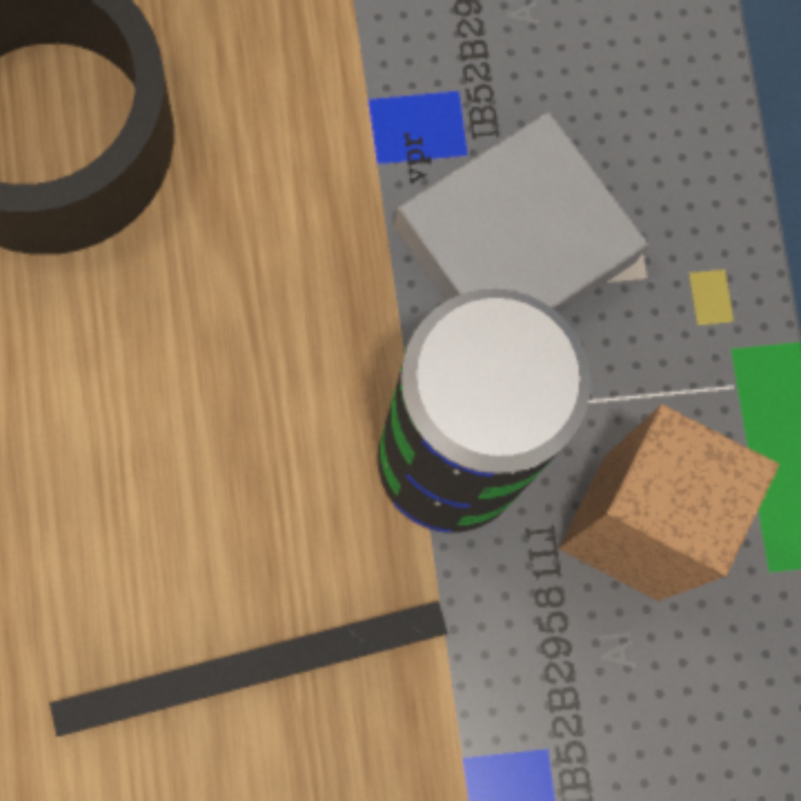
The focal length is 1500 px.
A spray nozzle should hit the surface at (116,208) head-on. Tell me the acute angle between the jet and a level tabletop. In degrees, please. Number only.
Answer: 0
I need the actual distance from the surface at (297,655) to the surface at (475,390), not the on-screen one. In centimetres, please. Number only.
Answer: 15.2
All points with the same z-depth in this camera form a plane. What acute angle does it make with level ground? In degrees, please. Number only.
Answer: 13
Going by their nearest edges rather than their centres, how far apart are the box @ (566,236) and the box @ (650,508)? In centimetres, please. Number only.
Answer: 5.3
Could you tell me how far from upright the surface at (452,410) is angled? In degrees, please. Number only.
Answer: 90
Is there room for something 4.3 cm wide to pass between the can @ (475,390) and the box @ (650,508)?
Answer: no
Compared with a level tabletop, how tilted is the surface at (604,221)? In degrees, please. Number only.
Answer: 0
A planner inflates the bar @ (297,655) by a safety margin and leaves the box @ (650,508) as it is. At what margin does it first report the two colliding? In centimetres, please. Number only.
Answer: 4.8
